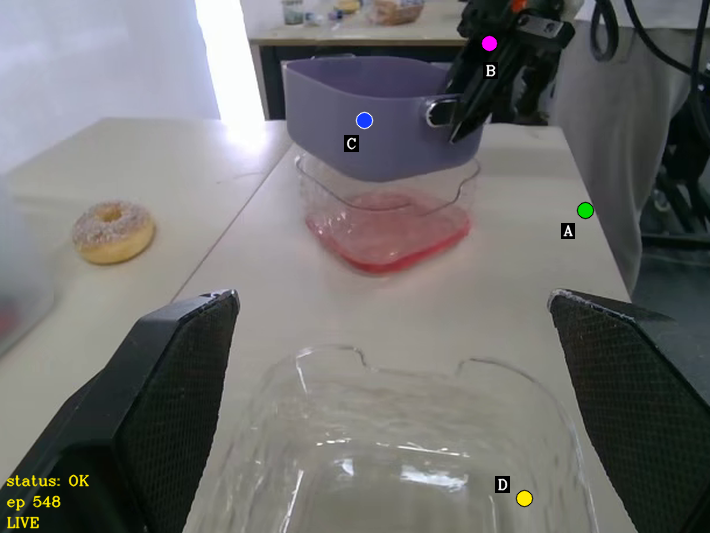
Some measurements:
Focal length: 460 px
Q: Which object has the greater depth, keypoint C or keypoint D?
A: I think keypoint C.
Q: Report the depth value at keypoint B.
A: The depth is 34.0 centimetres.
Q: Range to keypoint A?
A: 48.6 centimetres, roughly.
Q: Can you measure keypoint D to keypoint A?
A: It comes to 34.0 centimetres.
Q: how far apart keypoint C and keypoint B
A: 11.0 centimetres
